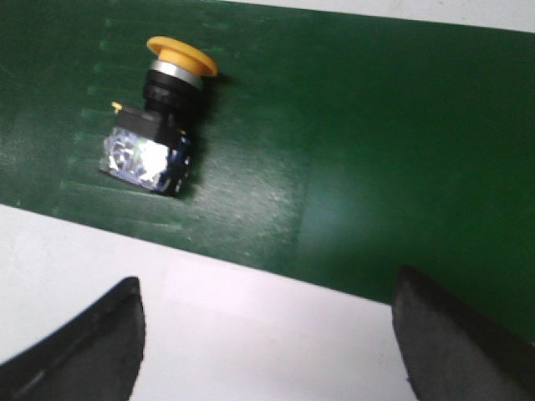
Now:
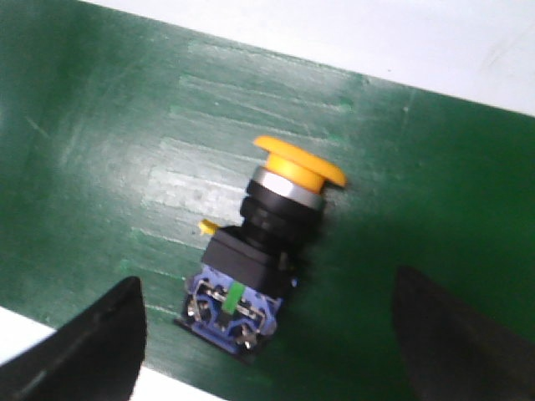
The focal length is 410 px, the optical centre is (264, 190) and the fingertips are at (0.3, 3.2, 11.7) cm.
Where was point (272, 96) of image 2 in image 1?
[170, 24]
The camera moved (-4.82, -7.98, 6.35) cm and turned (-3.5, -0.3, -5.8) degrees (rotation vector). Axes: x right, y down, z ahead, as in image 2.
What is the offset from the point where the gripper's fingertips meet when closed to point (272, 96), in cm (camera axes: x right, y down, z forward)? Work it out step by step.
Same point in image 1: (170, 24)
Lens distortion: small
With the camera's turn undone = (170, 24) rotated by (3.5, 0.3, 5.8) degrees = (189, -15)
Shift in y = -15 - 96 = -111 px
Pixels from centre = -15 - 190 = -205 px
Depth = (focal length · move down - pixels from centre · move ahead) / shift = (410 · (-7.98) - (-205) · 6.35) / (-111) = (-3271.8 - (-1301.75)) / (-111) = -1970.05 / (-111) = 17.7 cm
Right of the camera = (x - centre x) · depth / focal length = (272 - 264) · 17.7 / 410 = 0.3 cm
Down from the camera = (y - centre y) · depth / focal length = (96 - 190) · 17.7 / 410 = -4.1 cm
From the fingertips = (right, down, depth) - fingertips = (0.3, -4.1, 17.7) - (0.3, 3.2, 11.7) = (0.0, -7.3, 6.0) cm
Would the fingertips close on that exact spot? no
